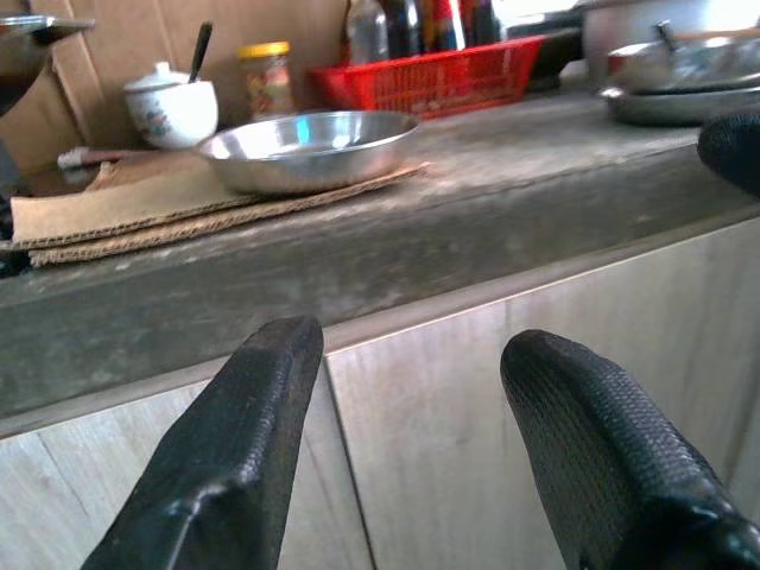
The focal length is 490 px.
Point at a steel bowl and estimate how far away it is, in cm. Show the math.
Location: (286, 165)
Edges: (215, 167), (410, 139)
Span in pixels = sqrt((410 - 215)^2 + (167 - 139)^2) = 197 px
Actual span: about 14.5 cm
Distance from the camera = focal length * actual span / span in pixels = 490 * 14.5 / 197 = 36.1 cm
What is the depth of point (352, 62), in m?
0.65
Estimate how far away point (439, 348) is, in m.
0.39
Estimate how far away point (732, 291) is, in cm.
48.3
